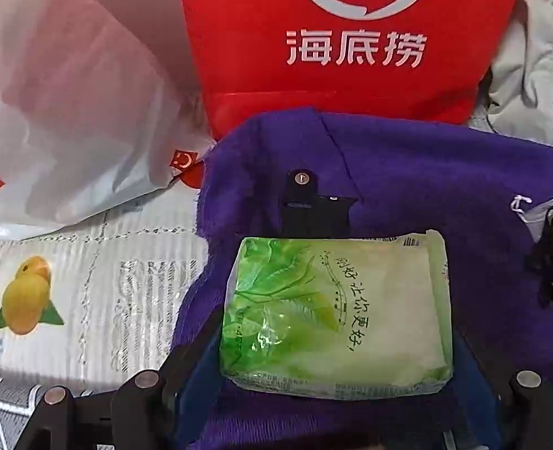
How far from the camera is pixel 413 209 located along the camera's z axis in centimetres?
23.2

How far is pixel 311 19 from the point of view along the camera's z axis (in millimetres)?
188

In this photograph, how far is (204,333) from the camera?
10.0 centimetres

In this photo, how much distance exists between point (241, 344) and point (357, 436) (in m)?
0.068

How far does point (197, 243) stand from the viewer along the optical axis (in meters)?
0.234

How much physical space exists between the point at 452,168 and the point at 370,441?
8.54 inches

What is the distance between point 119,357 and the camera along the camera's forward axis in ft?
0.631

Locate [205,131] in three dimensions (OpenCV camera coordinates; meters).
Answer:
(-0.062, -0.079, 0.283)

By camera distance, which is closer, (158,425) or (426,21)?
(158,425)

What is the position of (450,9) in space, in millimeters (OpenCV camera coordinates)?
(108, -144, 170)

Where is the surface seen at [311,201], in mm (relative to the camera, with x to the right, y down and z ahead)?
(24, -17, 237)

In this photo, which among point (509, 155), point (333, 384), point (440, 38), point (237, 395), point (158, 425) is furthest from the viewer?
point (509, 155)

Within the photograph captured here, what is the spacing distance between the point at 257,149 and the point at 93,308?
16.1 cm

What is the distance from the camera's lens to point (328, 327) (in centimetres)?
9.6

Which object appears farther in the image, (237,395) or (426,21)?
(426,21)

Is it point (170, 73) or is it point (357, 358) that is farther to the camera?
point (170, 73)

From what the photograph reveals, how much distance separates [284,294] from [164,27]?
0.249 metres

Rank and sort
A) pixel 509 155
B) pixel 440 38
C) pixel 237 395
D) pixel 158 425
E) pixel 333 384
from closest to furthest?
pixel 158 425, pixel 333 384, pixel 237 395, pixel 440 38, pixel 509 155

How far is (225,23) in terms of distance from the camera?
192mm

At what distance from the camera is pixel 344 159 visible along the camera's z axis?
0.254 meters

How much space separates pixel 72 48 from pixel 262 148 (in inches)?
5.80

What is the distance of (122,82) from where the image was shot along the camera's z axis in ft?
0.630

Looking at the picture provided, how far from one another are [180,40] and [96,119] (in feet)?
0.350
